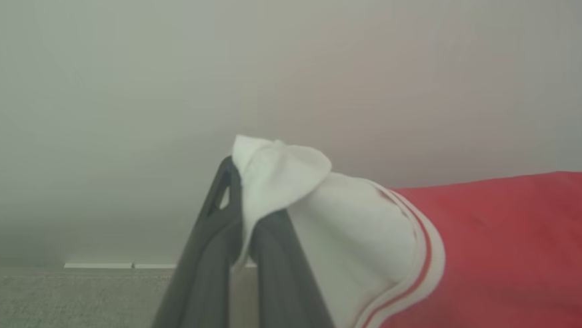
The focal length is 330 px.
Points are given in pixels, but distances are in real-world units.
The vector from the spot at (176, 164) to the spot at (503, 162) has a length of 338 millimeters.
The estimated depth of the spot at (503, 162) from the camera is 357 millimeters.
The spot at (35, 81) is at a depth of 253 millimeters.
